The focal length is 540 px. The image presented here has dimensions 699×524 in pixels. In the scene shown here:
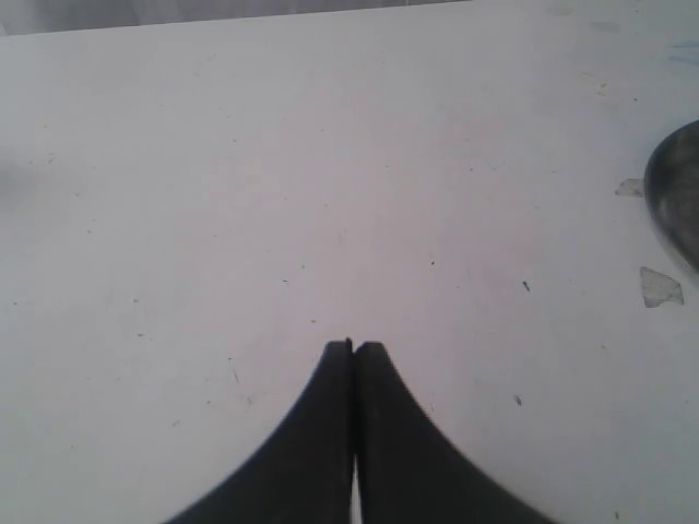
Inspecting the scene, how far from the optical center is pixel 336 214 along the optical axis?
360 millimetres

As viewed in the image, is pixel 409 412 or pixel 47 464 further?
pixel 47 464

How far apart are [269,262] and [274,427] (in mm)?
109

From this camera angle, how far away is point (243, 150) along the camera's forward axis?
429 millimetres

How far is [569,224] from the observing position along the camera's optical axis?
34.3cm

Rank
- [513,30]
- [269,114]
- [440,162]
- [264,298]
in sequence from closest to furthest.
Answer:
[264,298]
[440,162]
[269,114]
[513,30]

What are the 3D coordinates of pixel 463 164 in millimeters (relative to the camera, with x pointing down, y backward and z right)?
(-55, -399, 86)

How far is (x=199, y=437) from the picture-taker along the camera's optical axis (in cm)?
24.5

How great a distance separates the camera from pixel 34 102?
514 millimetres

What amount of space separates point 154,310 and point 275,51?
0.369 meters

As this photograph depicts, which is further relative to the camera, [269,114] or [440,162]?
[269,114]

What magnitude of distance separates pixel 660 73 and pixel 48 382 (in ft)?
1.750

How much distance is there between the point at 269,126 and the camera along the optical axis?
1.501ft

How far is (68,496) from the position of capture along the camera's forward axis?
0.228 metres

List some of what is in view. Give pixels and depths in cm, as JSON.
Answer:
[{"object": "worktop", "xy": [220, 163], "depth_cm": 41.7}]

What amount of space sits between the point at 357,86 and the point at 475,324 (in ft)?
0.968

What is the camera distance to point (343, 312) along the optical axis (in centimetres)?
29.5

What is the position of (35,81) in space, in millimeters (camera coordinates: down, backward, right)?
(-159, -550, -316)
